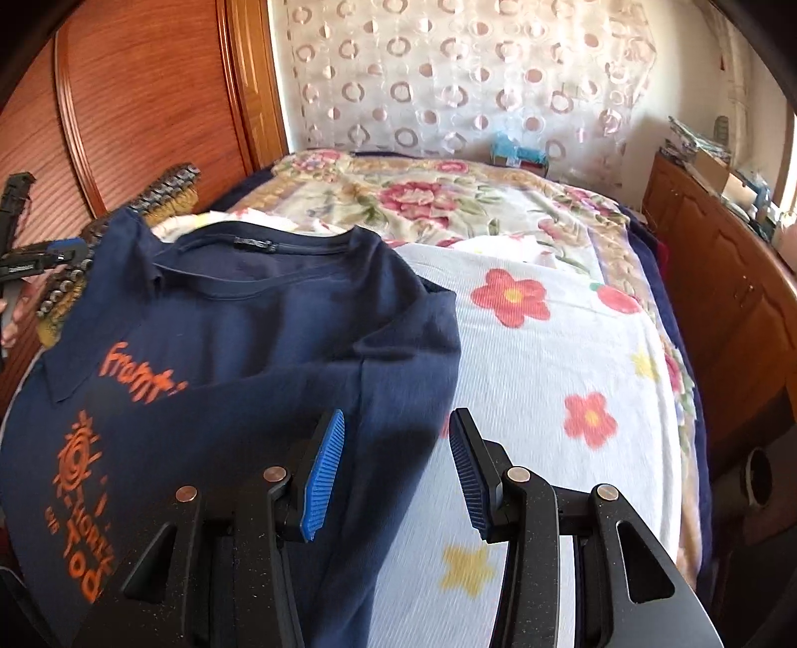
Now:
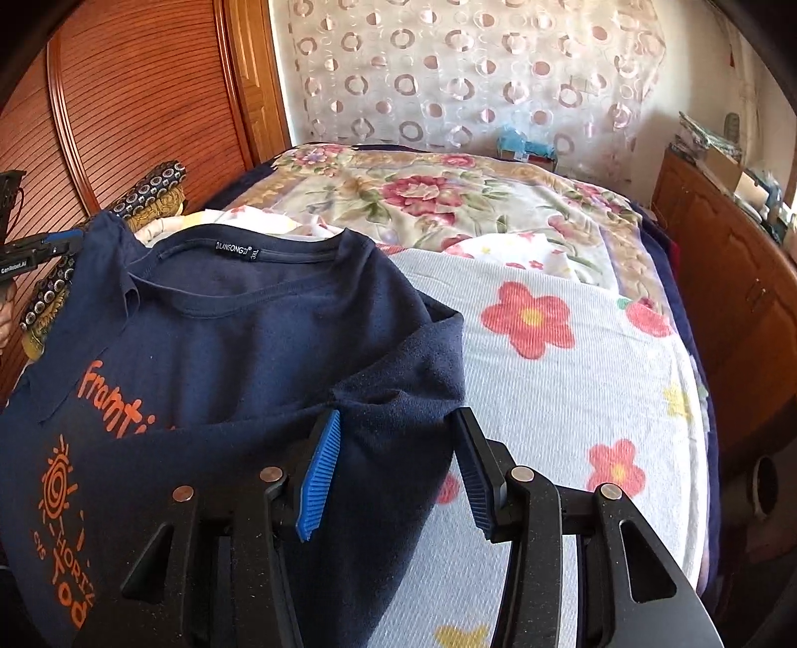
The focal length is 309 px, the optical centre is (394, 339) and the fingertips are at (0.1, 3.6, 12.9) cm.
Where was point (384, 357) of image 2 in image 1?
[395, 322]
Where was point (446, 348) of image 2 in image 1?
[443, 312]
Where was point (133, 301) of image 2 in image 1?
[158, 288]
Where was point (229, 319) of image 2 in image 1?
[255, 299]
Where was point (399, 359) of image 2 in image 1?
[404, 322]
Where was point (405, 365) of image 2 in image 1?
[412, 328]
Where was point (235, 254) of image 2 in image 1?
[254, 247]
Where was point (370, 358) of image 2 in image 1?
[384, 324]
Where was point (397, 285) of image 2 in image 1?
[401, 270]
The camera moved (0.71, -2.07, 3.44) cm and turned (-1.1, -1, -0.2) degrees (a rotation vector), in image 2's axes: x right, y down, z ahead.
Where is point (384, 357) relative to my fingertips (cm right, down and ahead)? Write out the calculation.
Match in image 1: (395, 322)
Lens distortion: small
Corrected for the turn = (395, 322) rotated by (1.1, 1, 0.2) degrees = (400, 316)
Disparity in y = 316 - 357 = -41 px
Pixels from centre = 316 - 339 = -23 px
Depth = (focal length * move down - pixels from centre * move ahead) / disparity = (309 * (-2.07) - (-23) * 3.44) / (-41) = (-639.63 - (-79.12)) / (-41) = -560.51 / (-41) = 13.7 cm
Right of the camera = (x - centre x) * depth / focal length = (384 - 394) * 13.7 / 309 = -0.4 cm
Down from the camera = (y - centre y) * depth / focal length = (357 - 339) * 13.7 / 309 = 0.8 cm
From the fingertips = (right, down, depth) - fingertips = (-0.4, 0.8, 13.7) - (0.1, 3.6, 12.9) = (-0.5, -2.8, 0.8) cm
Would the fingertips close on that exact spot? no
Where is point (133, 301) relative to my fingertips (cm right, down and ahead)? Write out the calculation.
Match in image 1: (158, 288)
Lens distortion: too large to triangulate
Depth by eye ≈ 18.7 cm
Right of the camera ≈ -21.7 cm
Down from the camera ≈ -3.2 cm
From the fingertips = (right, down, depth) - fingertips = (-21.7, -3.2, 18.7) - (0.1, 3.6, 12.9) = (-21.8, -6.8, 5.8) cm
Would the fingertips close on that exact spot? no
